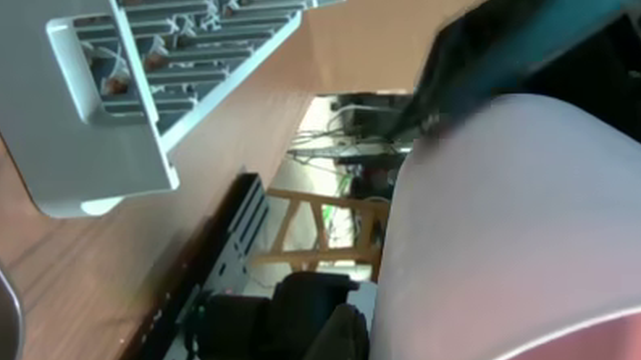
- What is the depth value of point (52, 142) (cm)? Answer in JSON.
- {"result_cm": 32.2}
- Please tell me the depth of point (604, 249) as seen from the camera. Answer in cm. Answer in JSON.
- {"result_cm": 6.1}
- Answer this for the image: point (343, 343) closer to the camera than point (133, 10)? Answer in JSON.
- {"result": true}
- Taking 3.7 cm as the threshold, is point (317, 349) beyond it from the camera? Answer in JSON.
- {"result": true}
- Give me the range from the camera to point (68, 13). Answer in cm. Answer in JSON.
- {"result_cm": 27.4}
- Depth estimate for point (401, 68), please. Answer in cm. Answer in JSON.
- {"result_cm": 87.7}
